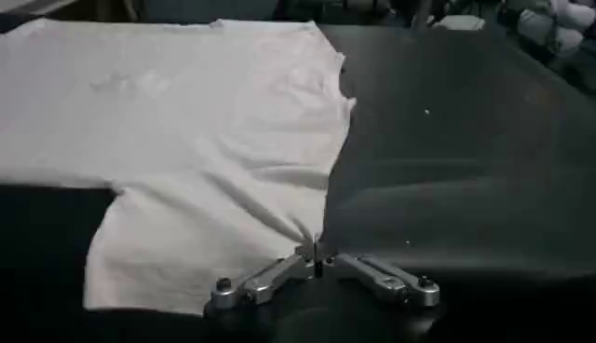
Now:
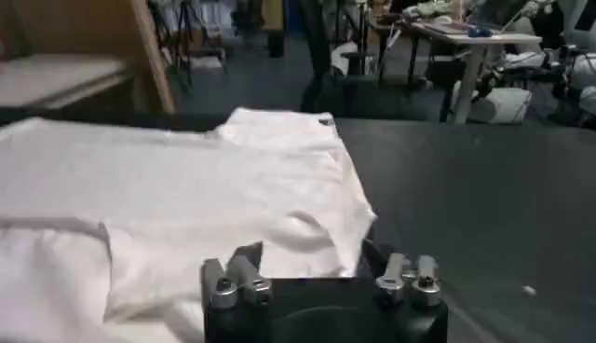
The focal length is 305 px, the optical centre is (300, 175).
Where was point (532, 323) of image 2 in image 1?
[423, 123]
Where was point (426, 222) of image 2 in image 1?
[371, 84]
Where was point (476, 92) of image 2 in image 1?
[432, 17]
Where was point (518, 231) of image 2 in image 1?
[428, 87]
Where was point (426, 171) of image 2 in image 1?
[375, 58]
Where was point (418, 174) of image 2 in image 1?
[369, 59]
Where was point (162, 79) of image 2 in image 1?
out of view
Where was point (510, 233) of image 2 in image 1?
[423, 88]
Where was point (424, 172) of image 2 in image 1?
[373, 58]
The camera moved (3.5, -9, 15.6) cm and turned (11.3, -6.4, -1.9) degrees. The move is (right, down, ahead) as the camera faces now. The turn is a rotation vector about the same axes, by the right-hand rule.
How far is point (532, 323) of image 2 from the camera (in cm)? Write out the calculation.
Same point in image 1: (423, 123)
Lens distortion: small
Corrected for the turn = (423, 123) rotated by (-11.3, 6.4, 1.9) degrees = (464, 187)
Shift in y = 187 - 323 = -136 px
Pixels from centre = 187 - 175 = 12 px
Depth = (focal length * move down - pixels from centre * move ahead) / shift = (305 * (-9) - 12 * 15.6) / (-136) = (-2745 - 187.2) / (-136) = -2932.2 / (-136) = 21.6 cm
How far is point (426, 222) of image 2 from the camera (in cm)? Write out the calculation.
Same point in image 1: (371, 84)
Lens distortion: small
Corrected for the turn = (371, 84) rotated by (-11.3, 6.4, 1.9) degrees = (407, 148)
Shift in y = 148 - 222 = -74 px
Pixels from centre = 148 - 175 = -27 px
Depth = (focal length * move down - pixels from centre * move ahead) / shift = (305 * (-9) - (-27) * 15.6) / (-74) = (-2745 - (-421.2)) / (-74) = -2323.8 / (-74) = 31.4 cm
